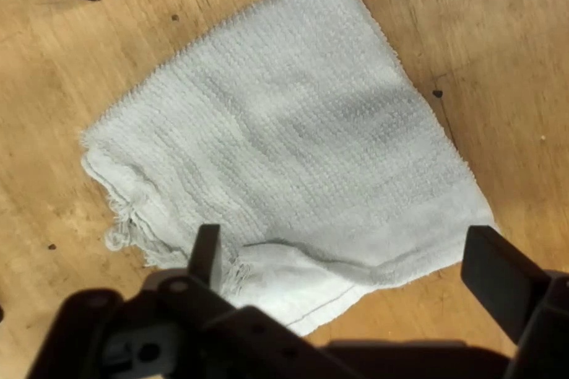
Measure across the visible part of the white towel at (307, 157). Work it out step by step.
True size ≈ 21.4 cm
Edge pixels: (147, 259), (415, 90)
Apparent size = √((415 - 147)² + (259 - 90)²) = 317 px
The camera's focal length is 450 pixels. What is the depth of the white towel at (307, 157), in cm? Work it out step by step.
Depth = focal length · true size / apparent size = 450 · 21.4 / 317 = 30.4 cm
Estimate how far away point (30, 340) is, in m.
0.381
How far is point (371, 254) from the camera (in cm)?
32.4
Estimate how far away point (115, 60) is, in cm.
30.9
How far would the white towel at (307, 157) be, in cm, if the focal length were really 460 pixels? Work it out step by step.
Depth = focal length · true size / apparent size = 460 · 21.4 / 317 = 31.1 cm
